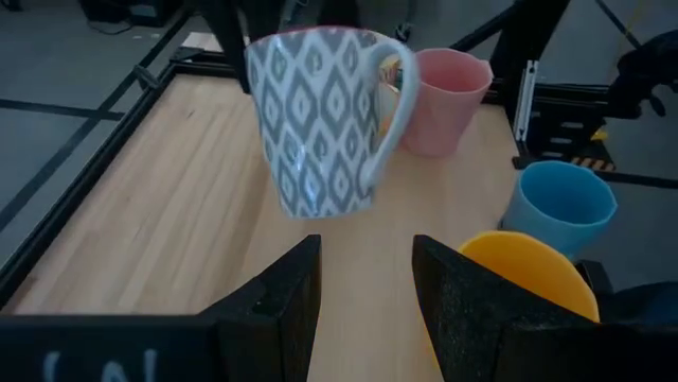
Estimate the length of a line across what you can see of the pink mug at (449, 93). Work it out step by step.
True size ≈ 12.2 cm
Endpoints: (438, 156), (457, 51)
Size in pixels = √((457 − 438)² + (156 − 51)²) = 107 px
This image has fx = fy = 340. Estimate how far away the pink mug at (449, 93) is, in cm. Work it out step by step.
Depth = focal length × true size / size in pixels = 340 × 12.2 / 107 = 38.8 cm
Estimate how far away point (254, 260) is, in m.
0.48
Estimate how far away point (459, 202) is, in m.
0.57
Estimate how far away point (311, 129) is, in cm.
19.9
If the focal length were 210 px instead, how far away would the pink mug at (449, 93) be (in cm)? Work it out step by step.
Depth = focal length × true size / size in pixels = 210 × 12.2 / 107 = 23.9 cm
